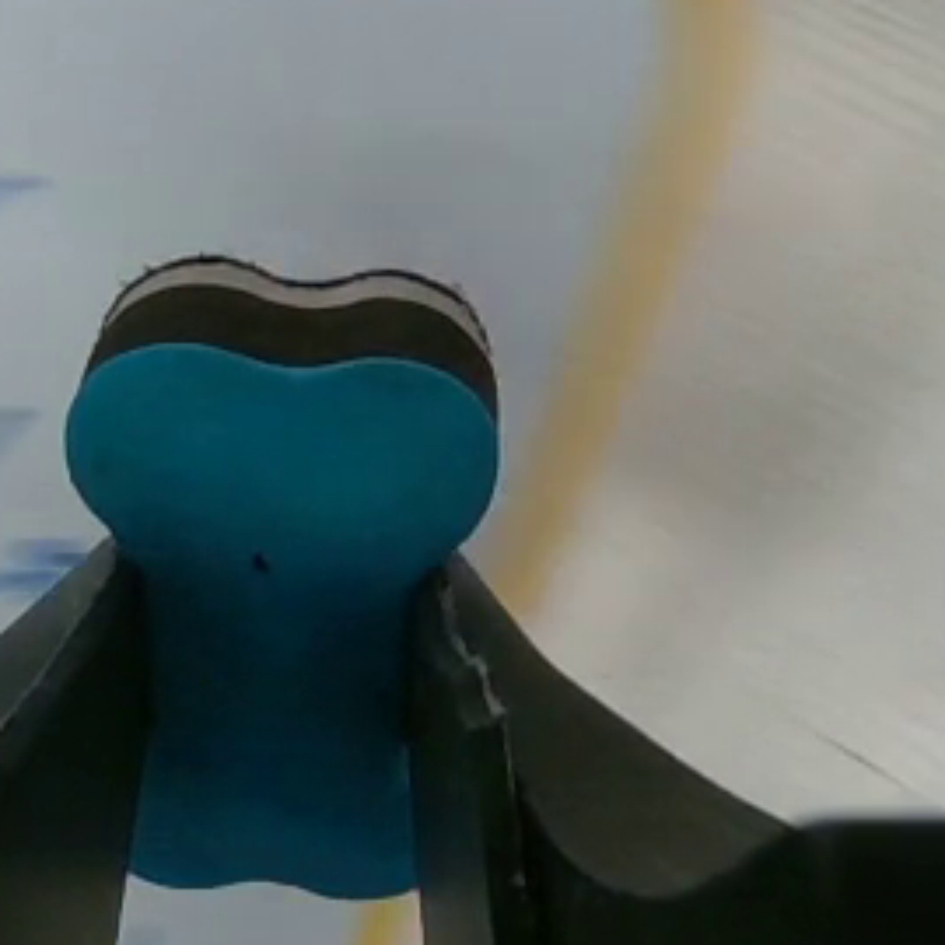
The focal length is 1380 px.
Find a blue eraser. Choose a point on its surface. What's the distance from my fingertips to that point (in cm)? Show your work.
Where the fingertips would meet: at (281, 573), depth ≈ 14.9 cm
Blue eraser: at (281, 575), depth ≈ 13.0 cm
Forward = object depth − fingertip depth = 13.0 − 14.9 = -1.9 cm
Right of the fingertips ≈ 0.1 cm
Down from the fingertips ≈ -0.2 cm
Total distance = √(forward² + right² + down²) = √((-1.9)² + 0.1² + (-0.2)²) = 1.9 cm
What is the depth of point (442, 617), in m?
0.12
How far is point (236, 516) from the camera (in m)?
0.13
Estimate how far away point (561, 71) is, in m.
0.26
